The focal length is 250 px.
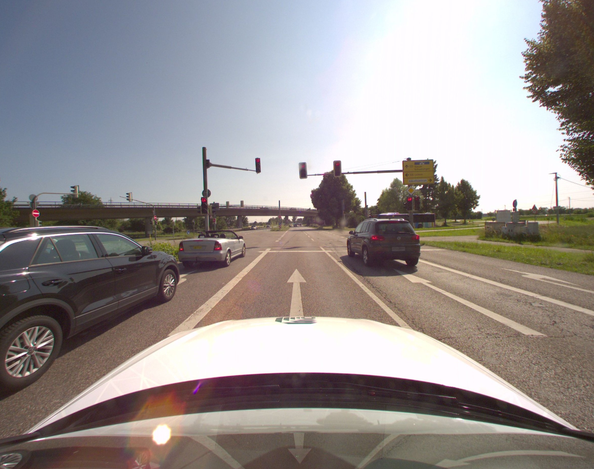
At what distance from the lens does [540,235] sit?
16366mm

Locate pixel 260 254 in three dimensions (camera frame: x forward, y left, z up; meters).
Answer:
(12.00, 1.78, -0.97)

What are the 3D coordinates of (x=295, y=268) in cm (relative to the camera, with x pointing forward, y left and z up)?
(837, 6, -111)

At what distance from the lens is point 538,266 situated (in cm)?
829

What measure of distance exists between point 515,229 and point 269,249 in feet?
58.7

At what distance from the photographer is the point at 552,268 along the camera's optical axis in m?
7.90

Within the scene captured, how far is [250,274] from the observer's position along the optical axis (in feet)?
24.1

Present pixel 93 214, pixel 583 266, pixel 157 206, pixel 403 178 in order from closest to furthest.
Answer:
pixel 583 266 < pixel 403 178 < pixel 93 214 < pixel 157 206

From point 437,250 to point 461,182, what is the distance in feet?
250

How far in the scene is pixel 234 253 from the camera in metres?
10.1

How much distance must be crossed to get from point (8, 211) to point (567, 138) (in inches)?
2360

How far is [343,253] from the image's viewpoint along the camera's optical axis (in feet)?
41.2

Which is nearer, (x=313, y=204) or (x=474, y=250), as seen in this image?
(x=474, y=250)

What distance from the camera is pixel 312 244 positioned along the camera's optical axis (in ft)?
59.3

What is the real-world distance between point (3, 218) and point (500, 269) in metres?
54.8

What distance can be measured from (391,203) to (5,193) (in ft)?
222

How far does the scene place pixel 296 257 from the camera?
432 inches

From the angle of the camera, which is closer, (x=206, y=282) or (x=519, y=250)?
(x=206, y=282)

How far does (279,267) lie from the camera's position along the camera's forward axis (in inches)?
343

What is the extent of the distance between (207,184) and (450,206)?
203ft

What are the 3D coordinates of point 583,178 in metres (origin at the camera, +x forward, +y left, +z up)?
(8.33, -9.51, 1.85)

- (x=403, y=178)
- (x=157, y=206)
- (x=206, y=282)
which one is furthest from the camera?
(x=157, y=206)

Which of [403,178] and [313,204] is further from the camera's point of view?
[313,204]
